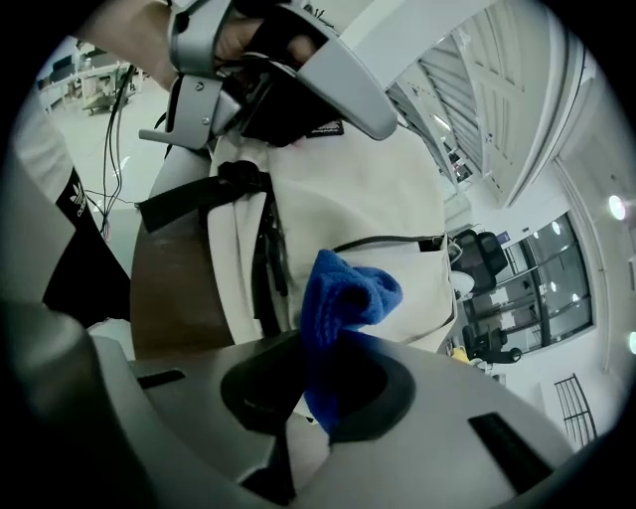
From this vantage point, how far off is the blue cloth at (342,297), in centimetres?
Around 8.7cm

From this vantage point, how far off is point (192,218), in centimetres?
Around 11.7cm

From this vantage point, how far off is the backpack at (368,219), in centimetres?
Around 13.4cm

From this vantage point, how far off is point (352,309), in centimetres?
Around 9.1cm

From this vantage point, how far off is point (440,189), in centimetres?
Around 18.5cm

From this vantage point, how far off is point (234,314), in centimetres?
Around 10.0cm

